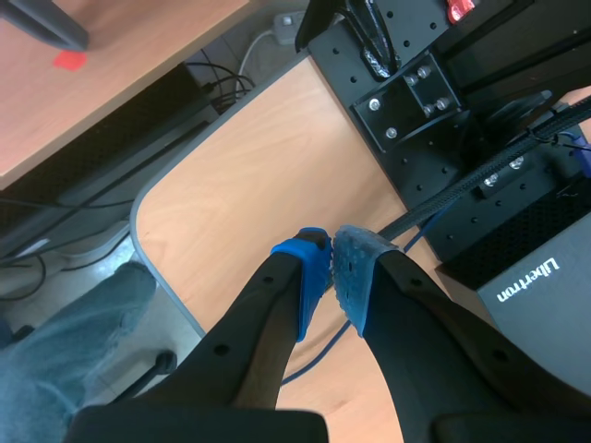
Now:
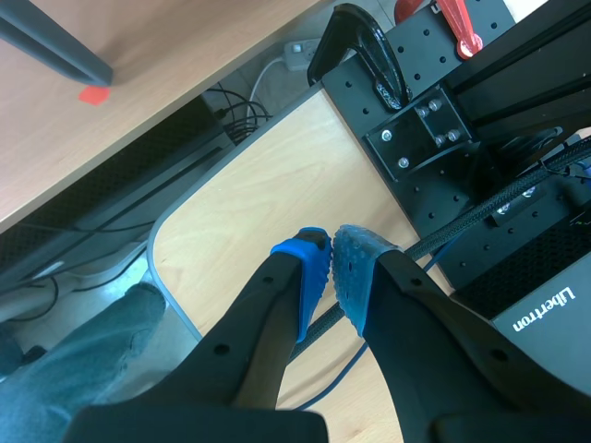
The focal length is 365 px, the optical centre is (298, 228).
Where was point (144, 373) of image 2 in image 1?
[136, 351]
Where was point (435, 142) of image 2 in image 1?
[424, 112]
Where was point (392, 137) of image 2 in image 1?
[380, 107]
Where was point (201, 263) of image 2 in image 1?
[186, 236]
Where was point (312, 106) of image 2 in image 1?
[298, 74]
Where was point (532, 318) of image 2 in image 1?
[516, 289]
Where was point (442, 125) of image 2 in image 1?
[431, 93]
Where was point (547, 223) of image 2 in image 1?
[534, 196]
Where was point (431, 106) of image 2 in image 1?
[420, 73]
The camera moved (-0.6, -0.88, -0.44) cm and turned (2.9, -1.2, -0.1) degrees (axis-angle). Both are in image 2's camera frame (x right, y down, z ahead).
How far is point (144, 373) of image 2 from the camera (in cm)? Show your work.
Match in image 1: (136, 351)
Lens distortion: small
Without the rotation = (136, 351) rotated by (-2.9, 1.2, 0.1) degrees = (142, 370)
Shift in y = 370 - 373 = -3 px, too small to triangulate
Depth by eye: about 104.2 cm
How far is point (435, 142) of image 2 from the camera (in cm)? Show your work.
Match in image 1: (424, 112)
Lens distortion: small
Without the rotation = (424, 112) rotated by (-2.9, 1.2, 0.1) degrees = (431, 131)
Shift in y = 131 - 142 = -11 px
Pixels from centre = 131 - 228 = -97 px
Depth = (focal length * move down - pixels from centre * move ahead) / shift = (365 * (-0.88) - (-97) * (-0.44)) / (-11) = (-321.2 - 42.68) / (-11) = -363.88 / (-11) = 33.1 cm
